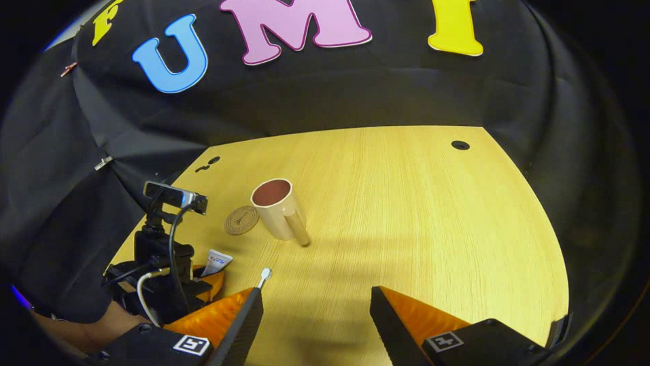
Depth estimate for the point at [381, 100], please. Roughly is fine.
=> 59 centimetres from the camera.
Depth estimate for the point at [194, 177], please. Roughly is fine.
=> 70 centimetres from the camera.
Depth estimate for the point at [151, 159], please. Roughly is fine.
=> 79 centimetres from the camera.
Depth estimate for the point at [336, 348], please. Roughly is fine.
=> 21 centimetres from the camera.
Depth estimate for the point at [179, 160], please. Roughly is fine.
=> 85 centimetres from the camera.
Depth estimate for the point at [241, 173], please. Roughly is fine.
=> 63 centimetres from the camera.
